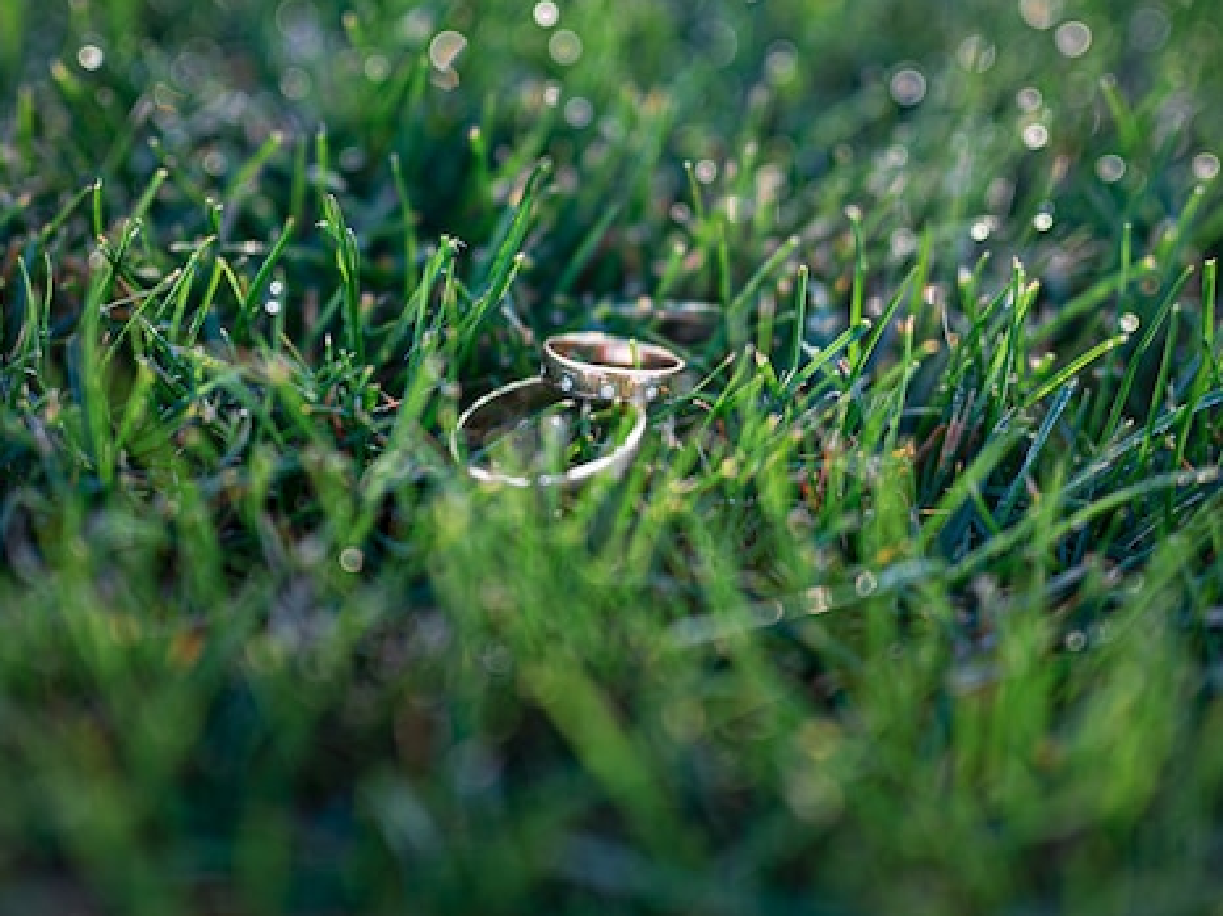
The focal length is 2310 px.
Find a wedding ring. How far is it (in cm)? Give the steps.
Pixel: (523, 410)
Edge pixels: (455, 426), (639, 444)
Size in pixels = √((639 - 455)² + (444 - 426)²) = 185 px
True size ≈ 2.2 cm
Depth = focal length × true size / size in pixels = 2310 × 2.2 / 185 = 27.5 cm
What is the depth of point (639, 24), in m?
0.354
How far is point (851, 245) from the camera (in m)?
0.300
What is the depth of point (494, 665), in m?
0.232
